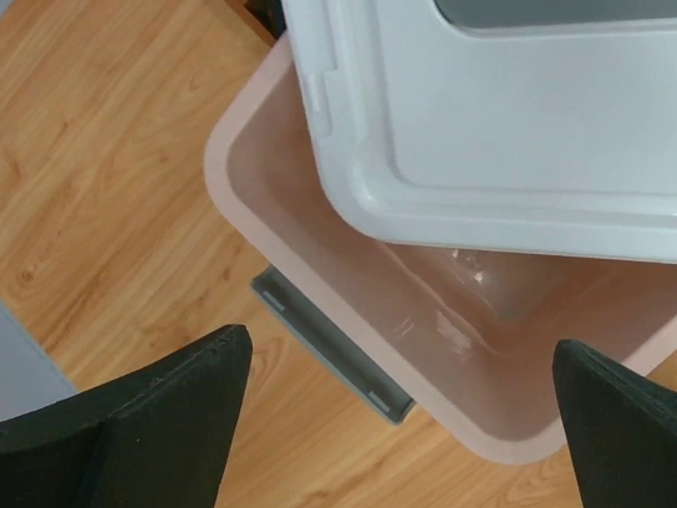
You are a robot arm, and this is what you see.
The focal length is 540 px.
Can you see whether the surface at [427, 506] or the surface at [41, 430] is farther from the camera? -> the surface at [427, 506]
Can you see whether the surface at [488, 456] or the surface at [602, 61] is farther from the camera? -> the surface at [488, 456]
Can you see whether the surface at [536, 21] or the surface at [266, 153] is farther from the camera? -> the surface at [266, 153]
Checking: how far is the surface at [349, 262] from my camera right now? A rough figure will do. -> ~272 millimeters
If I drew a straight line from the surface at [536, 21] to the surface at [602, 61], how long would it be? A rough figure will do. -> ~28 millimeters
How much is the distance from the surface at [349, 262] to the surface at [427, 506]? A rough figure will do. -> ~240 millimeters
